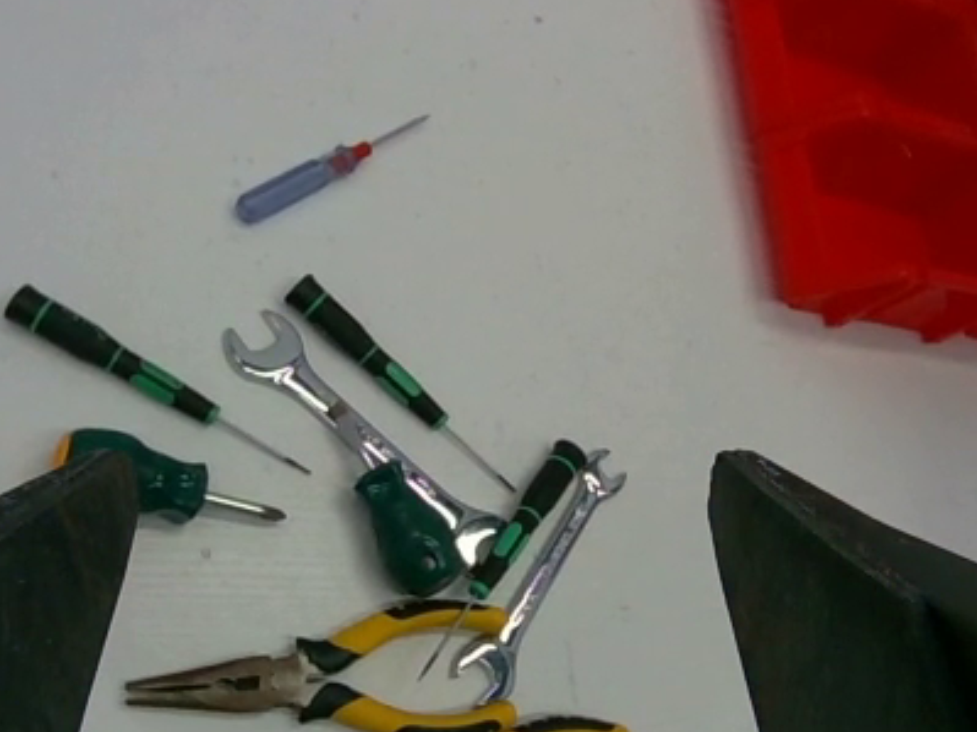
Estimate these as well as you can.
(1) If this photo were printed on thin paper and viewed through the back against a light, would the green screwdriver at (x=40, y=314) appear to the left or right of the blue screwdriver at (x=307, y=179)?
Solution: right
(2) Scanning this image right to left, as in Arabic, would you reach the blue screwdriver at (x=307, y=179) before or after the centre?
Solution: after
